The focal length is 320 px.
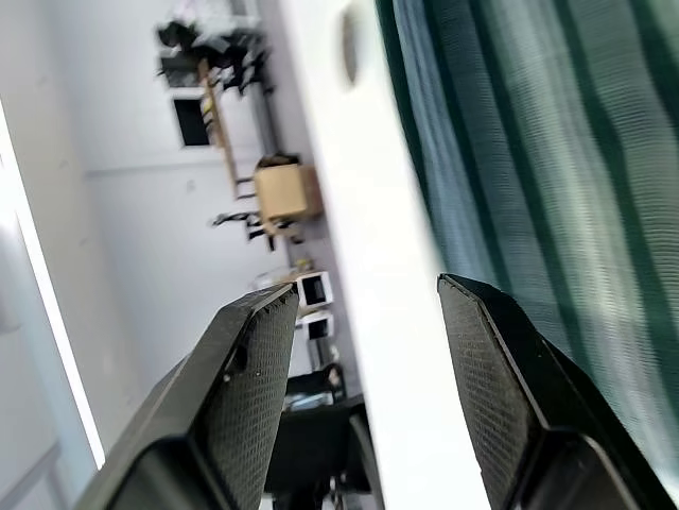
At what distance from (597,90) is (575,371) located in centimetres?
10.6

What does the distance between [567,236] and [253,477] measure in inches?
5.16

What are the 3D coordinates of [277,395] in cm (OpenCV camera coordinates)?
(-1.9, 3.2, 8.2)

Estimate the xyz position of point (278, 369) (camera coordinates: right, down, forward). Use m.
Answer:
(-0.019, 0.025, 0.084)

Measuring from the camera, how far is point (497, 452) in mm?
63

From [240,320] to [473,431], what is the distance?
2.36 inches

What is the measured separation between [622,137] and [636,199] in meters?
0.021

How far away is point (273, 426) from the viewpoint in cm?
7.9

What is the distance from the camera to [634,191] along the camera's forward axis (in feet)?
0.341

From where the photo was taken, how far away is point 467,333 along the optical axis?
0.078m

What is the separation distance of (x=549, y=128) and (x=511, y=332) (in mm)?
103

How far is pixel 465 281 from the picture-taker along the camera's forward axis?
84 millimetres

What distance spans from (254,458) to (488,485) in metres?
0.049

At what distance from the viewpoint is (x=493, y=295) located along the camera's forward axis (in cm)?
7.3

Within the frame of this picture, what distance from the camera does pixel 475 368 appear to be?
73 mm

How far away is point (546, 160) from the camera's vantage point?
0.422 ft

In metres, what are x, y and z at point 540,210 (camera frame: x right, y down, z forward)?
(0.078, -0.026, 0.133)

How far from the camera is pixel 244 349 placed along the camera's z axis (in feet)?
0.211
